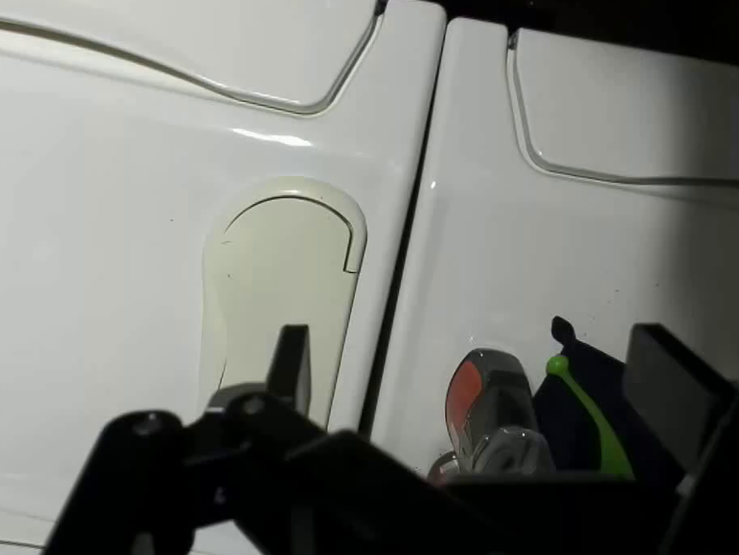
The spot at pixel column 71, row 427 is at a depth of 22.1 inches.
The scene depth at the spot at pixel column 711, row 260 is 19.8 inches.
The spot at pixel column 358, row 323 has a depth from the camera of 20.6 inches.
From the lens, the spot at pixel column 672, row 162 is about 19.3 inches away.
In the depth comparison of the spot at pixel column 338, row 21 and the spot at pixel column 411, row 447, the closer one is the spot at pixel column 338, row 21.
The camera's distance to the spot at pixel column 137, row 256 comes out to 20.4 inches.
A straight line from the spot at pixel column 71, row 427 to the spot at pixel column 338, row 21 would be 17.5 inches long.
